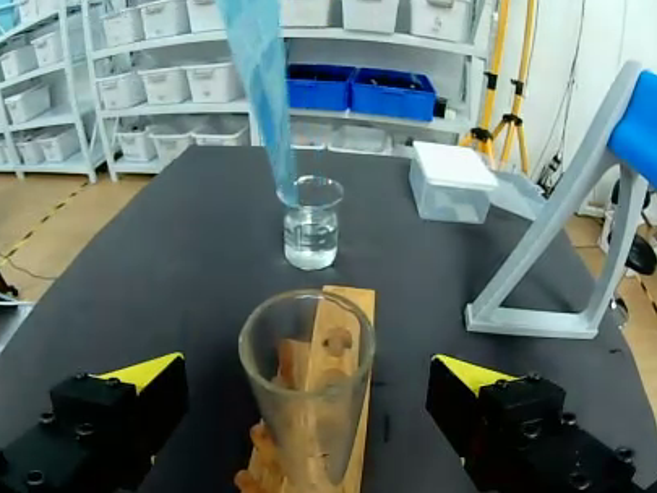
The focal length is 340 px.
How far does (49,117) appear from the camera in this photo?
1.909 meters

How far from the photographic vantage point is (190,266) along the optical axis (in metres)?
0.365

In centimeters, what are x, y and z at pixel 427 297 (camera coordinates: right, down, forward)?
(10.3, 5.3, 34.4)

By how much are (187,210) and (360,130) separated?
5.563ft

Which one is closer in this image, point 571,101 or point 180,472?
point 180,472

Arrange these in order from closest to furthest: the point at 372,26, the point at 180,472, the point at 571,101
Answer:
1. the point at 180,472
2. the point at 372,26
3. the point at 571,101

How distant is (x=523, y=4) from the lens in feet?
4.846

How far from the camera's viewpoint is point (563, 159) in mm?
2053

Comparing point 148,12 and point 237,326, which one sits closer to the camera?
point 237,326

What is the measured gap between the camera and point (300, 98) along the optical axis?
159.2cm

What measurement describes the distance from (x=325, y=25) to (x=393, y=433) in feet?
5.484

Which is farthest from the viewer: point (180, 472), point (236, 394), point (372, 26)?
point (372, 26)

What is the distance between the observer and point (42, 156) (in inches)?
84.64

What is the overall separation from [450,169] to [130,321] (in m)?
0.431

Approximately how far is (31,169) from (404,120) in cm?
307.4

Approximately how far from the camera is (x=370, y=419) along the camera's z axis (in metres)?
0.238

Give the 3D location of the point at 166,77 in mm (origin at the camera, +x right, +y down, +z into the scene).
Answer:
(-922, -975, 1634)

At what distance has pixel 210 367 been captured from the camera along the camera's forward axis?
0.874 feet

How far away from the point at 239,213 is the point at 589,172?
0.410 m

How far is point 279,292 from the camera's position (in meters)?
0.343

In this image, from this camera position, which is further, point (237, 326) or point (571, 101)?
point (571, 101)

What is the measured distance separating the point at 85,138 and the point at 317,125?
1687mm

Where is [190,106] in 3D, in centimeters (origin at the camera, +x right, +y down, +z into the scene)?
(-78.3, -80.5, 173.2)
